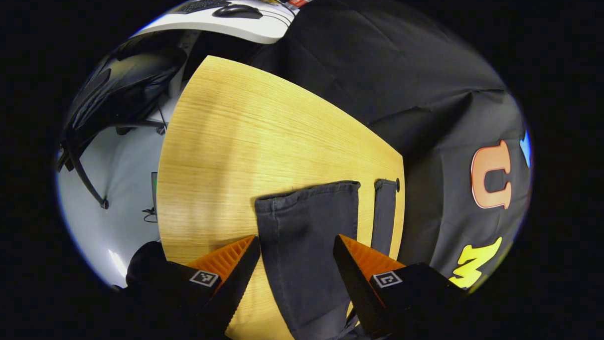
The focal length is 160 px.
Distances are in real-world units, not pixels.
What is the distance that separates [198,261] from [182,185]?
0.210 ft

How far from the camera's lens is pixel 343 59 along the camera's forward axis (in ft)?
1.493

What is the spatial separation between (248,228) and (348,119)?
259 mm

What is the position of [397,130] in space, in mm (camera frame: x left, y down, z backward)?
(-458, -221, -650)

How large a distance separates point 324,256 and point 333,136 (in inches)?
7.66

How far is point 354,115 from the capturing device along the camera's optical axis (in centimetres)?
70.2

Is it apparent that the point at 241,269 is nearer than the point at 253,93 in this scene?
Yes

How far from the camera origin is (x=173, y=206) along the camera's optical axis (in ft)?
0.281

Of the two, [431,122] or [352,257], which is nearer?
[352,257]

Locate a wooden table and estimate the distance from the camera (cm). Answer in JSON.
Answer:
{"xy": [261, 139], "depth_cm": 14.7}

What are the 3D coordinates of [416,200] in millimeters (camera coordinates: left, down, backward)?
(-489, 139, -543)

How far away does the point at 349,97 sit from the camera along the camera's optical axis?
61.9 centimetres

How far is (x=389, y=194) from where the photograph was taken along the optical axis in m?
0.379

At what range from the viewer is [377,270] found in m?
0.073

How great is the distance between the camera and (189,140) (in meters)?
0.100

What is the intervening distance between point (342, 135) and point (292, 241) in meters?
0.196

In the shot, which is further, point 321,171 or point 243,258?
point 321,171

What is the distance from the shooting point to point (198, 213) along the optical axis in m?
0.099
